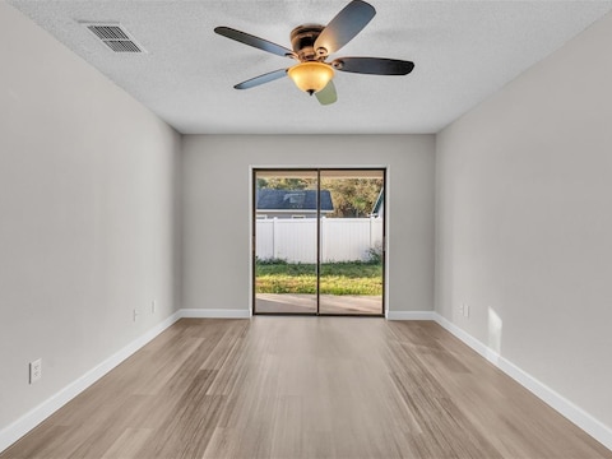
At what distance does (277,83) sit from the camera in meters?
3.12

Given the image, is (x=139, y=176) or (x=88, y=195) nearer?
(x=88, y=195)

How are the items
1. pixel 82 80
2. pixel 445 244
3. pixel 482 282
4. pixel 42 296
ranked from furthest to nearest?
pixel 445 244 → pixel 482 282 → pixel 82 80 → pixel 42 296

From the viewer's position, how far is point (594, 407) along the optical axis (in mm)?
2169

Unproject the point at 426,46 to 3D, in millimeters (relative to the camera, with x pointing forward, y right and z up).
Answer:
(2504, 806, 1228)

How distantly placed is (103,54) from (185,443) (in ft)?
8.51

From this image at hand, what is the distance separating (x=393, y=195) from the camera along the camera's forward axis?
191 inches

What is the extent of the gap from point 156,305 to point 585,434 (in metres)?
3.78

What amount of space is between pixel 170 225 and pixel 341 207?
2.22 m

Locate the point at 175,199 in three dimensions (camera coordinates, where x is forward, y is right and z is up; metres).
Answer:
(4.62, -1.65, 0.38)

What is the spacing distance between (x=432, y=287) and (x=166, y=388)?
3.48 meters

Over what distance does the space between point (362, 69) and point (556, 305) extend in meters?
2.01

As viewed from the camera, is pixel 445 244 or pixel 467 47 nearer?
pixel 467 47

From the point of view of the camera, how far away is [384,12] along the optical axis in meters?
2.11

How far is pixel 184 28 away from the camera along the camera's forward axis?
227 centimetres

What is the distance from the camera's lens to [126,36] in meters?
2.34

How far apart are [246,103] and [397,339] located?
2895mm

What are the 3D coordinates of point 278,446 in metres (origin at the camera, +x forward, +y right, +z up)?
(2.00, -0.15, -1.17)

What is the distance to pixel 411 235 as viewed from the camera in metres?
4.87

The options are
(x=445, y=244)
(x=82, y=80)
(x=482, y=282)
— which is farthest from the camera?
(x=445, y=244)

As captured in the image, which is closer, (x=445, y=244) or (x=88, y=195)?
(x=88, y=195)

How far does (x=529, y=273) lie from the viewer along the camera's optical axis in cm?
281

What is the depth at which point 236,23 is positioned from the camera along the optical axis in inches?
86.9
